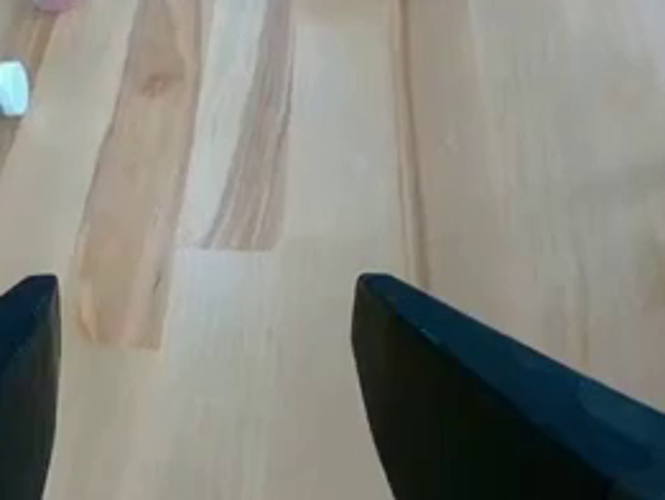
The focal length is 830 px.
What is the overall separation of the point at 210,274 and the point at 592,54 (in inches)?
8.39

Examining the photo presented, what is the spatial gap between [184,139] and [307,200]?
66 millimetres

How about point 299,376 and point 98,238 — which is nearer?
point 299,376

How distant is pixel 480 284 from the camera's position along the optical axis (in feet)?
1.107

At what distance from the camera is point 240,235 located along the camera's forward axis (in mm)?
347

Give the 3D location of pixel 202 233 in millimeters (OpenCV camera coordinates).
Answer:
(-55, -7, 346)

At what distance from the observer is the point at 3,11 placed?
0.431m

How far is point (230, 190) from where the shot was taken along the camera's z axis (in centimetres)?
36.0

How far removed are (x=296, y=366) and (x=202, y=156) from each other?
112 mm

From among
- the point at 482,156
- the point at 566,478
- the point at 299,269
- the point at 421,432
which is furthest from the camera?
the point at 482,156

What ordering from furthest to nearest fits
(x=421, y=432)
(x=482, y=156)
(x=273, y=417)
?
1. (x=482, y=156)
2. (x=273, y=417)
3. (x=421, y=432)

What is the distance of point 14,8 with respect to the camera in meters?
0.432

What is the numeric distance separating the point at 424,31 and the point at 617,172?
0.116 metres

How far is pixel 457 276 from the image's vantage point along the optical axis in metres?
0.338

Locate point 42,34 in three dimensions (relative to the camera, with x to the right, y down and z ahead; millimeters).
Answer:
(-156, -116, 420)

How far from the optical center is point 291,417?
0.301 m

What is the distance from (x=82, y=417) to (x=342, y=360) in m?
0.097

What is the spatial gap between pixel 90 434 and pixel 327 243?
12.1 centimetres

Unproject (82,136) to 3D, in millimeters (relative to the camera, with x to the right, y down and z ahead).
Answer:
(-118, -53, 376)

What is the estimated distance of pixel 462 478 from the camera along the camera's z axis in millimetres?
86

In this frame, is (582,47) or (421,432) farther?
(582,47)

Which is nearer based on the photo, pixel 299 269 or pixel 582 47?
pixel 299 269

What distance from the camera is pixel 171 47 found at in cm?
41.5
